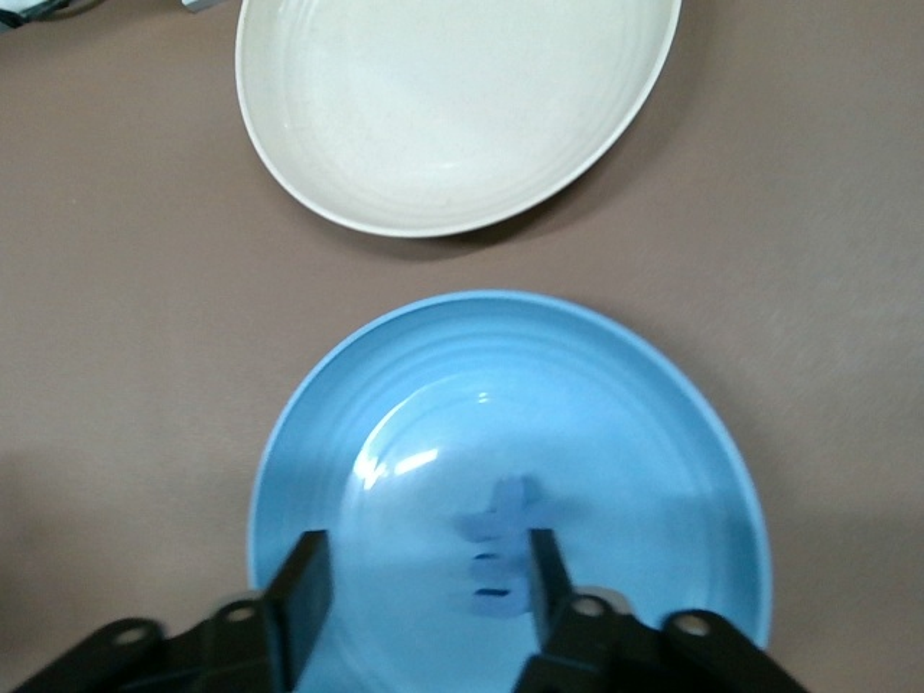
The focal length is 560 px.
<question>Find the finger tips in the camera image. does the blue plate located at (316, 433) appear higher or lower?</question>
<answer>higher</answer>
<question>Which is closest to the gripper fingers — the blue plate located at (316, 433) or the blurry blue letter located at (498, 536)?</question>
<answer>the blurry blue letter</answer>
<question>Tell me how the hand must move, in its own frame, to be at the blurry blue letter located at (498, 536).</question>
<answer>25 mm to the right, 24 mm down, 61 mm forward</answer>
